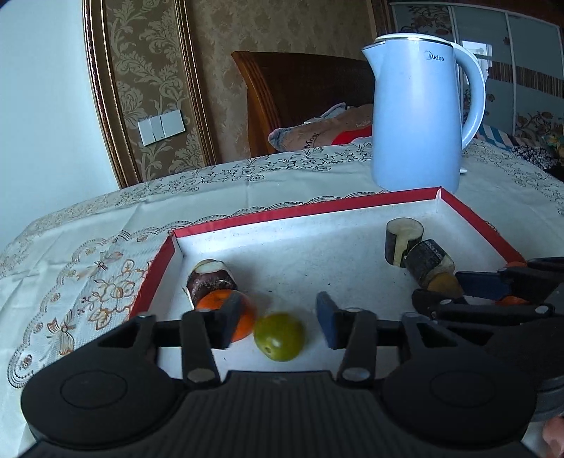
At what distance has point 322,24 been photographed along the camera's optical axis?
1391 mm

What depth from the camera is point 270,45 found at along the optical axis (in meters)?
1.137

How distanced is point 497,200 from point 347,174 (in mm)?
258

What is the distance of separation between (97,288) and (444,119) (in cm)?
49.5

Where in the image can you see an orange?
[246,317]

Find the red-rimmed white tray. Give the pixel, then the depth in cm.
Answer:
(347, 204), 27.5 cm

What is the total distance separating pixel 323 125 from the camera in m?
1.110

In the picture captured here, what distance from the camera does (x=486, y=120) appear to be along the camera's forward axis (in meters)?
2.314

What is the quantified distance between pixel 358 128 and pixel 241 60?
627mm

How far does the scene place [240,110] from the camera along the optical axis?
3.700 feet

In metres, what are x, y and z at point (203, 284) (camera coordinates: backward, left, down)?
(-0.193, 0.057, 0.038)

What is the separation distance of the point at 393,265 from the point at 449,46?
1.026ft

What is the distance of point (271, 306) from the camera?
209 millimetres

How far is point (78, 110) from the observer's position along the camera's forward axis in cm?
60.5

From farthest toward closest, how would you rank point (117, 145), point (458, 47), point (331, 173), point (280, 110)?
point (280, 110) → point (117, 145) → point (331, 173) → point (458, 47)

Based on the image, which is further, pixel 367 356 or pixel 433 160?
pixel 433 160

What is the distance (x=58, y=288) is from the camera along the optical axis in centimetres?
26.1

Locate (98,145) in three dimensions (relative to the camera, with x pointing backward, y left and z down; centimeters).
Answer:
(-69.3, 59.9, -29.4)

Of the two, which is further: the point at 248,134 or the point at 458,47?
the point at 248,134

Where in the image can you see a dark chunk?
(210,280)

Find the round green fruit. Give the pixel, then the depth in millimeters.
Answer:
(279,336), 153 millimeters
